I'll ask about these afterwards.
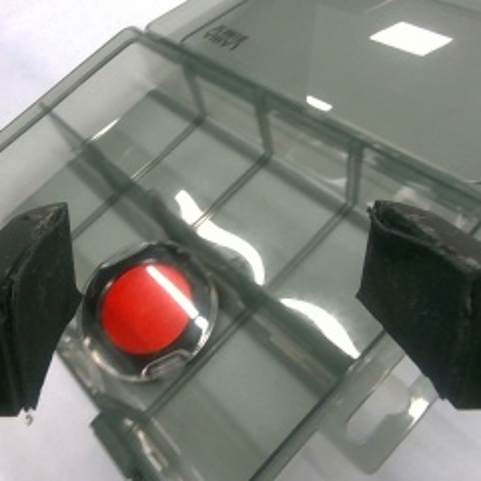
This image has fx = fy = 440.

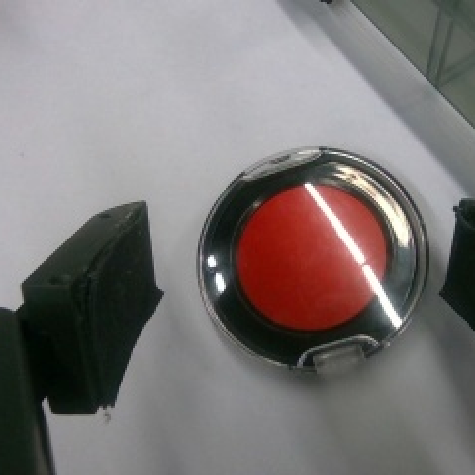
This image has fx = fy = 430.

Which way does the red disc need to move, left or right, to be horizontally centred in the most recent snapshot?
Left
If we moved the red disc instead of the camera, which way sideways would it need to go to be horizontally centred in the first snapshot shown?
Right
